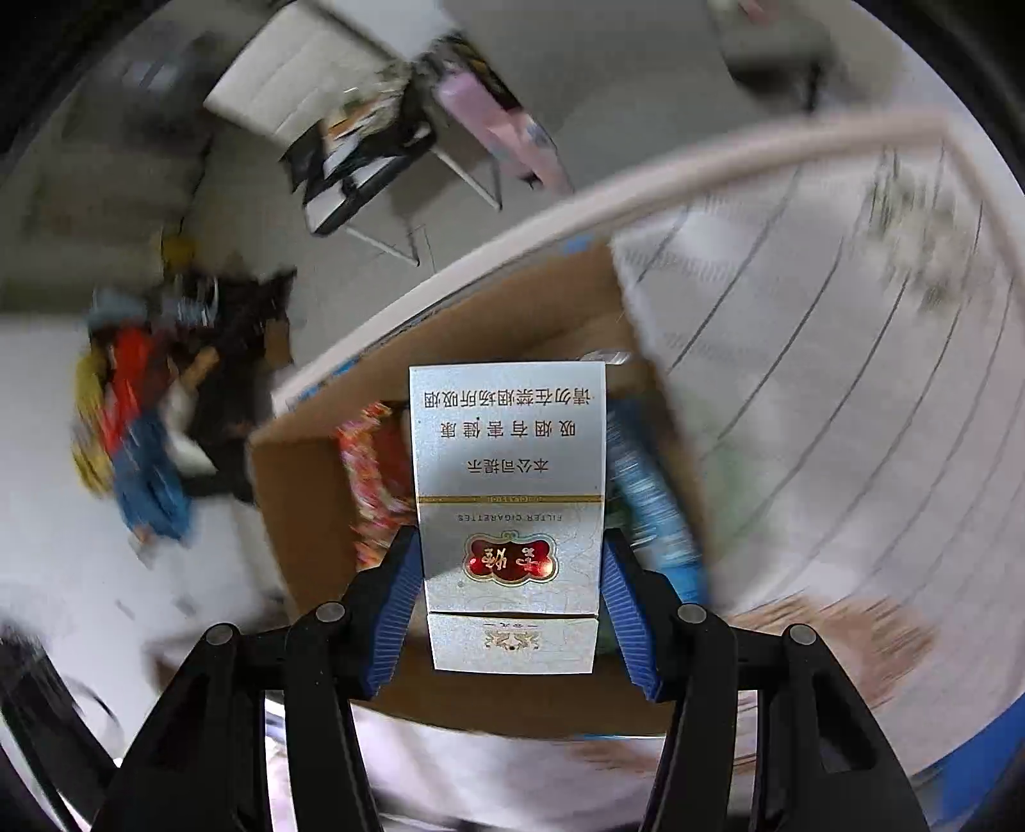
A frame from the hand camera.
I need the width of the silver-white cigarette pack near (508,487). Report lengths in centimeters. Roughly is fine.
That'd be about 5 centimeters.
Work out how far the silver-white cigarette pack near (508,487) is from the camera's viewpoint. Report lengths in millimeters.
Maybe 102 millimeters.
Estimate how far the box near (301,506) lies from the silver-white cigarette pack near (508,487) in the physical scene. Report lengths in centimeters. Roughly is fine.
About 31 centimeters, straight-line.
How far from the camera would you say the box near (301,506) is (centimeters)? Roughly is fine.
It's about 33 centimeters away.
